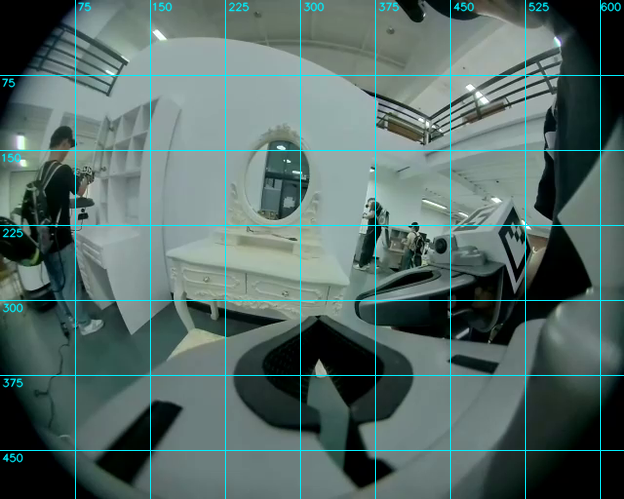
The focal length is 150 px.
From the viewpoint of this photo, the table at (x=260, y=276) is 64.9 cm away.
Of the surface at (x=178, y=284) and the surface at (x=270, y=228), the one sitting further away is the surface at (x=270, y=228).
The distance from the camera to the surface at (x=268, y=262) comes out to 72.6 cm.
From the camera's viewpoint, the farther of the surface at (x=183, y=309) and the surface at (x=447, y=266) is the surface at (x=183, y=309).
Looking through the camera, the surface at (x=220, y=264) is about 62.6 cm away.
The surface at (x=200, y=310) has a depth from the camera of 117.4 cm.
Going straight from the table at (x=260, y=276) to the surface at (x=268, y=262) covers 9.7 cm.
